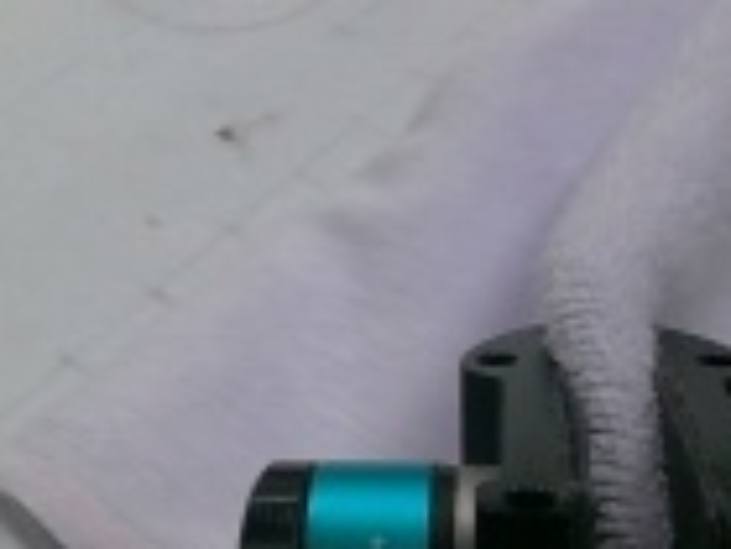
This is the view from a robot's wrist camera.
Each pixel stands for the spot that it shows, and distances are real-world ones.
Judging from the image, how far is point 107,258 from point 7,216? ~0.022 m
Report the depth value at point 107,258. ~0.211 m
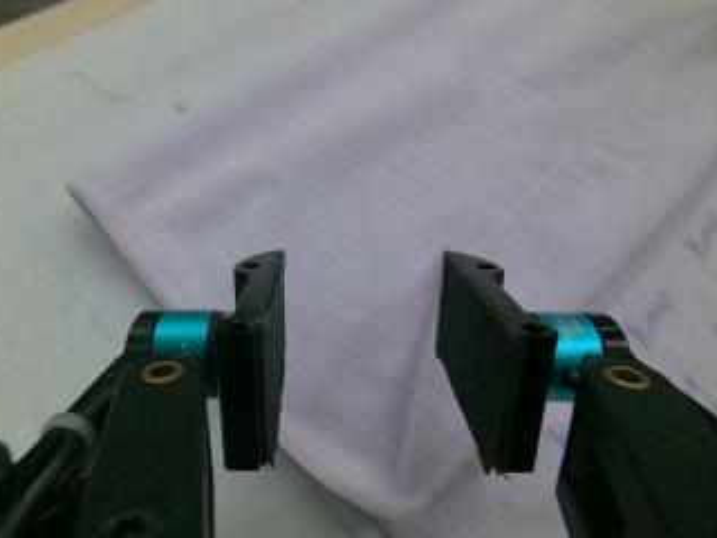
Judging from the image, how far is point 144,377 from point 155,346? ~0.012 m
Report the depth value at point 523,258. ~0.199 m
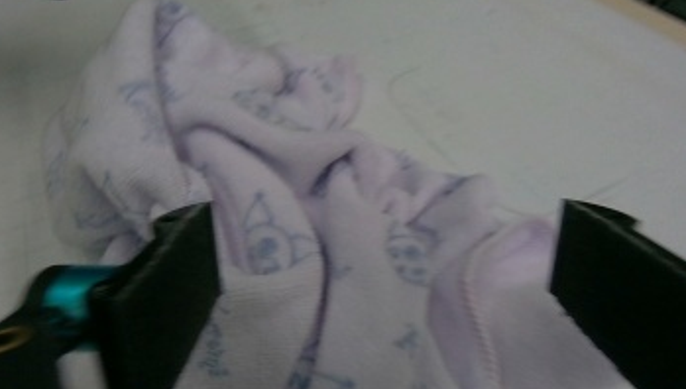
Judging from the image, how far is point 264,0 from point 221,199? ~0.307 m
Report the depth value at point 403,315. ~0.109 m
